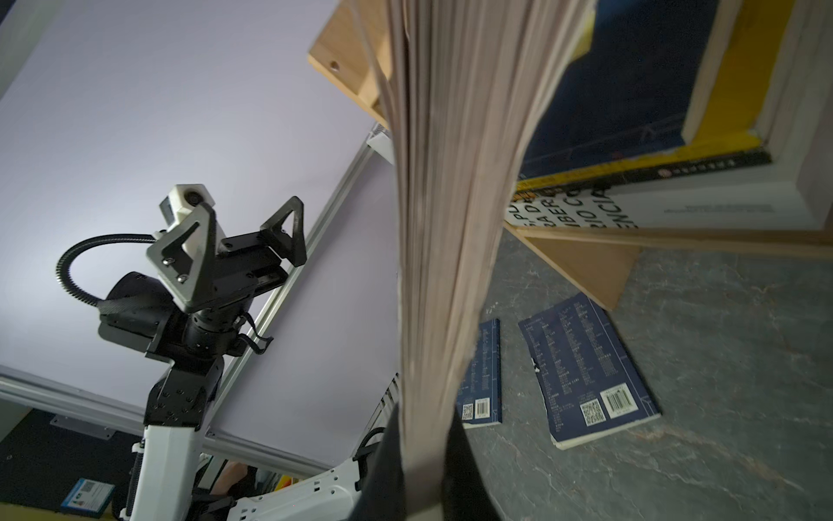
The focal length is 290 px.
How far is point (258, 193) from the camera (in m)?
0.639
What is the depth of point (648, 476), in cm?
31.1
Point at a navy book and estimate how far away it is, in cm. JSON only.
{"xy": [597, 398], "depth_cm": 37.9}
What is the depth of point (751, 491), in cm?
25.4
